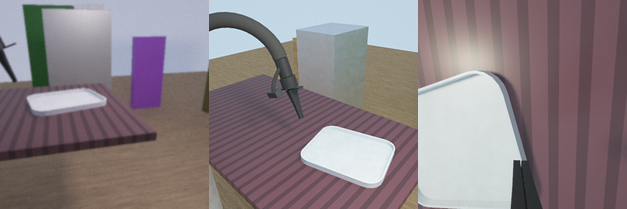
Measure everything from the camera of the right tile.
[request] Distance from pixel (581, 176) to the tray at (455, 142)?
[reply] about 23.4 cm
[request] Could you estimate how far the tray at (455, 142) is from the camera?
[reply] about 28.8 cm
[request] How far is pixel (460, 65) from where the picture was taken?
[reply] about 25.3 cm
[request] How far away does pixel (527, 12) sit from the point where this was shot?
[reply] about 20.7 cm
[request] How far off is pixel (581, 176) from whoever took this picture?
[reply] about 23.6 cm
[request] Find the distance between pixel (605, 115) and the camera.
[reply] about 20.8 cm
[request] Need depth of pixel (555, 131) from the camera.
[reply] about 23.2 cm
